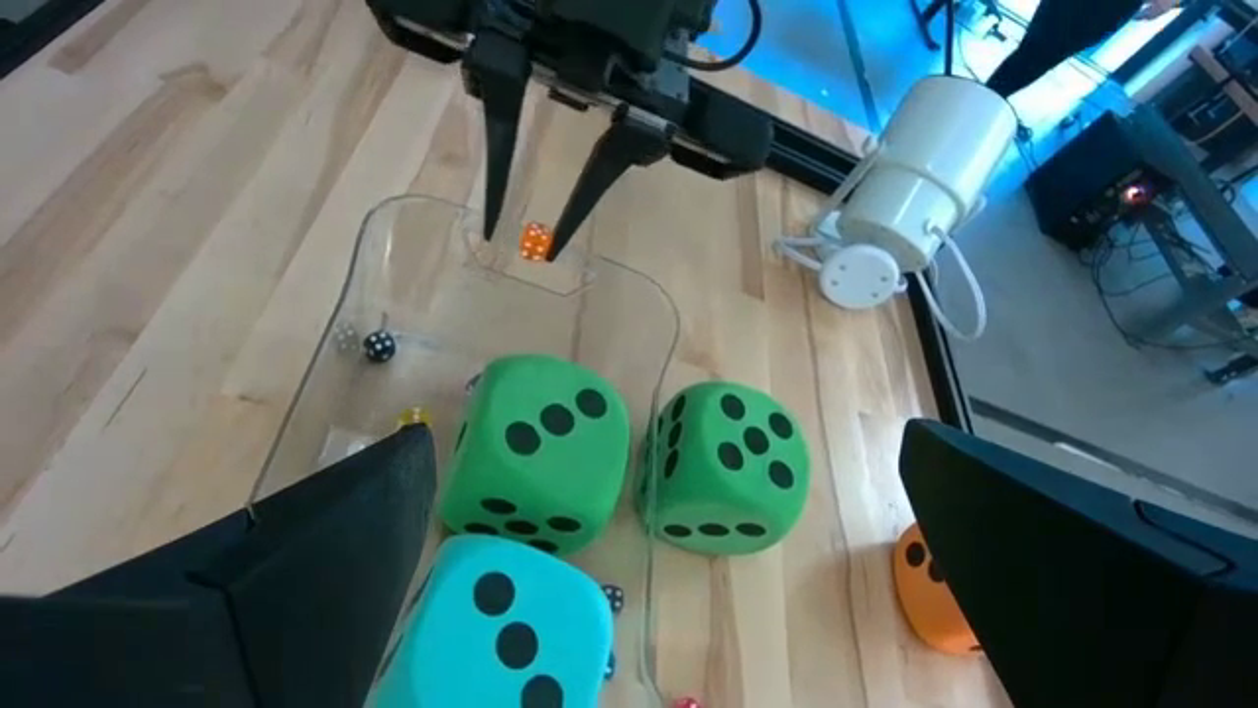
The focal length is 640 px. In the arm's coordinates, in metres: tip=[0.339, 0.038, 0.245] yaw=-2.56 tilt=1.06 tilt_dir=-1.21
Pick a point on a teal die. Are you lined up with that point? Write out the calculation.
Teal die: at (504, 646)
Spot straight below the gripper: (483, 672)
Error right in the picture ~ 0.007 m
Error up in the picture ~ 0.010 m
Picture right, in the arm's axes = (cos(yaw), sin(yaw)) = (cos(-2.56), sin(-2.56)) = (-0.836, -0.549)
Picture up, in the arm's axes = (-sin(yaw), cos(yaw)) = (0.549, -0.836)
Move = error right * picture right + error up * picture up = 0.007 * (-0.836, -0.549) + 0.010 * (0.549, -0.836) = (0.000, -0.012) m
Goal = tip + move = (0.339, 0.038) + (0.000, -0.012) = (0.339, 0.026) m
Length of the move = sqrt(0.000**2 + (-0.012)**2) = 0.012 m
Lined up (within 0.02 m)? 0.012 < 0.02, so yes
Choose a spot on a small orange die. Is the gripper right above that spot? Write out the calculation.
Small orange die: at (535, 238)
Spot straight below the gripper: (483, 672)
Error right in the picture ~ -0.009 m (measured parallel to the ground, though from here the point appears right of the landing spot)
Error up in the picture ~ 0.179 m
Picture right, in the arm's axes = (cos(yaw), sin(yaw)) = (cos(-2.56), sin(-2.56)) = (-0.836, -0.549)
Picture up, in the arm's axes = (-sin(yaw), cos(yaw)) = (0.549, -0.836)
Move = error right * picture right + error up * picture up = -0.009 * (-0.836, -0.549) + 0.179 * (0.549, -0.836) = (0.106, -0.145) m
Goal = tip + move = (0.339, 0.038) + (0.106, -0.145) = (0.445, -0.107) m
Length of the move = sqrt(0.106**2 + (-0.145)**2) = 0.180 m
Lined up (within 0.02 m)? 0.180 >= 0.02, so no
